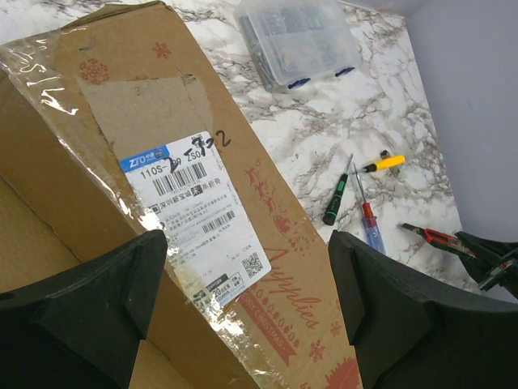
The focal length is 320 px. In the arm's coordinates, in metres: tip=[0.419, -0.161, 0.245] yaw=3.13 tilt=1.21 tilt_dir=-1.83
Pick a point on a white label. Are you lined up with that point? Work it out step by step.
White label: at (180, 180)
Where the gripper would land if lowered vertically: (175, 254)
Gap right in the image: about -0.001 m
Gap up in the image: about 0.055 m
Image right, in the arm's axes = (cos(yaw), sin(yaw)) = (cos(3.13), sin(3.13)) = (-1.000, 0.012)
Image up, in the arm's axes = (-sin(yaw), cos(yaw)) = (-0.012, -1.000)
Move = gap right * image right + gap up * image up = -0.001 * (-1.000, 0.012) + 0.055 * (-0.012, -1.000) = (0.000, -0.055) m
Target = tip + move = (0.419, -0.161) + (0.000, -0.055) = (0.419, -0.216) m
Distance to move = sqrt(0.000^2 + (-0.055)^2) = 0.055 m
Lined up (within 0.02 m)? 0.055 >= 0.02, so no
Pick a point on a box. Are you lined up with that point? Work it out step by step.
Box: at (299, 40)
Where the gripper would land if lowered vertically: (175, 254)
Gap right in the image: about 0.191 m
Gap up in the image: about 0.332 m
Image right, in the arm's axes = (cos(yaw), sin(yaw)) = (cos(3.13), sin(3.13)) = (-1.000, 0.012)
Image up, in the arm's axes = (-sin(yaw), cos(yaw)) = (-0.012, -1.000)
Move = gap right * image right + gap up * image up = 0.191 * (-1.000, 0.012) + 0.332 * (-0.012, -1.000) = (-0.195, -0.330) m
Target = tip + move = (0.419, -0.161) + (-0.195, -0.330) = (0.224, -0.491) m
Distance to move = sqrt((-0.195)^2 + (-0.330)^2) = 0.383 m
Lined up (within 0.02 m)? 0.383 >= 0.02, so no
